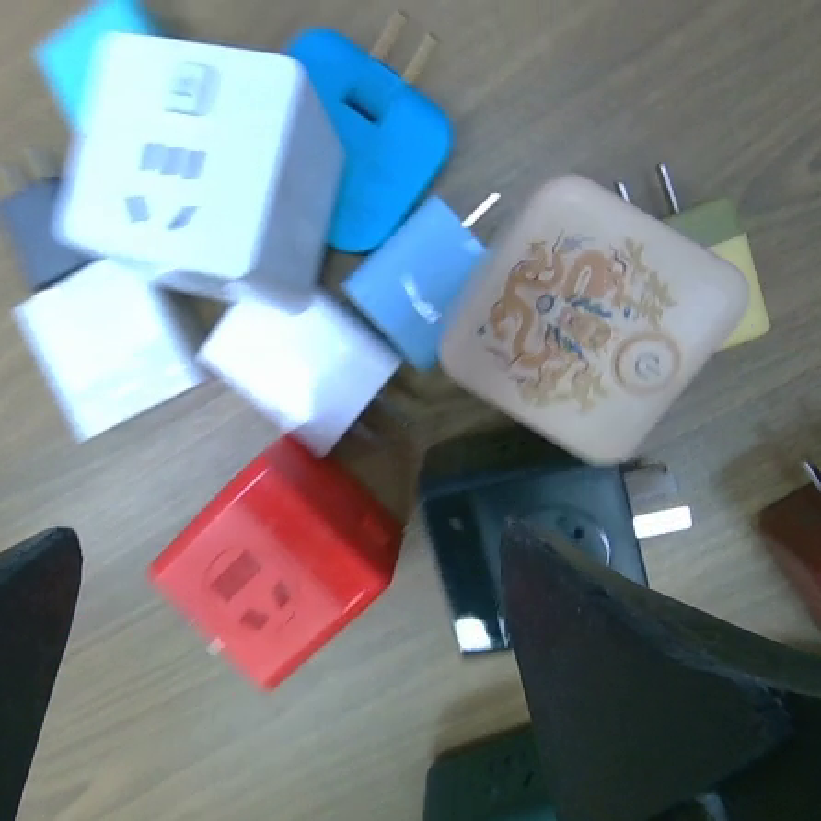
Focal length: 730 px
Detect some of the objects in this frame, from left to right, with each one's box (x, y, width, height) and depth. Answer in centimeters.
- white power adapter: [13, 260, 193, 182], 25.2 cm
- light blue power adapter: [33, 0, 127, 131], 23.5 cm
- white power adapter: [55, 33, 289, 278], 18.0 cm
- red power adapter: [149, 436, 254, 252], 22.1 cm
- white power adapter: [197, 293, 202, 162], 24.2 cm
- light blue power adapter: [287, 13, 166, 239], 23.2 cm
- light blue power adapter: [342, 193, 157, 179], 23.0 cm
- yellow green power adapter: [657, 164, 112, 184], 23.0 cm

